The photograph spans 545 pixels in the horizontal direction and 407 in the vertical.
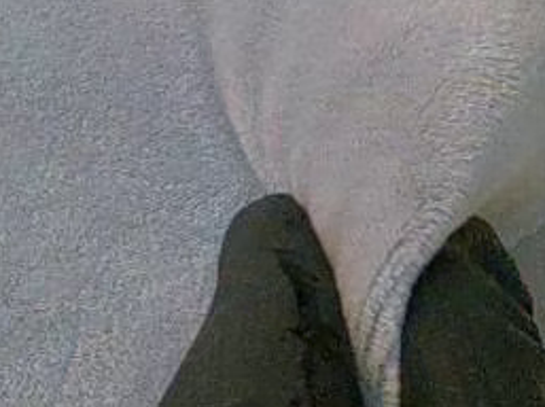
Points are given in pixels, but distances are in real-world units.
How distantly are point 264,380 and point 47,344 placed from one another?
0.149ft

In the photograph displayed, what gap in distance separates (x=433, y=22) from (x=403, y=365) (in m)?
0.041

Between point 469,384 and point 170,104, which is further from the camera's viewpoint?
point 170,104

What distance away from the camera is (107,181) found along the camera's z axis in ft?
0.379

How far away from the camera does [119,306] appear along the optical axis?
10.4cm

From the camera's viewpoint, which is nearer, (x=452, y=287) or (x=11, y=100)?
(x=452, y=287)

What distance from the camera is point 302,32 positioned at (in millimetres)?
108

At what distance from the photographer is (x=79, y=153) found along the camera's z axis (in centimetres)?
11.8

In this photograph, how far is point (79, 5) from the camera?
0.130 metres

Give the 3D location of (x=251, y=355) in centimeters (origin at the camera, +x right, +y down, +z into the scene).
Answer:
(-0.2, 1.2, 6.8)

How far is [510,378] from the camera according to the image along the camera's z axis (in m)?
0.066

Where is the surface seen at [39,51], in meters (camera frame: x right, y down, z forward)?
(-0.035, -0.022, 0.126)

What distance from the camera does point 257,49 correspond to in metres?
0.113

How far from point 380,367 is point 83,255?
2.03 inches

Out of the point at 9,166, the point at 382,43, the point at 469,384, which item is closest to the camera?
the point at 469,384

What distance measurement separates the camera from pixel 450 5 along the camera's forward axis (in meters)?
0.094

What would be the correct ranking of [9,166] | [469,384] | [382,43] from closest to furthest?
[469,384]
[382,43]
[9,166]

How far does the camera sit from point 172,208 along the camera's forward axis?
111 millimetres

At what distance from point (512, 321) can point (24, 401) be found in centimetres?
5.7

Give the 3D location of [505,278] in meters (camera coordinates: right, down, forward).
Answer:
(0.020, 0.007, 0.074)
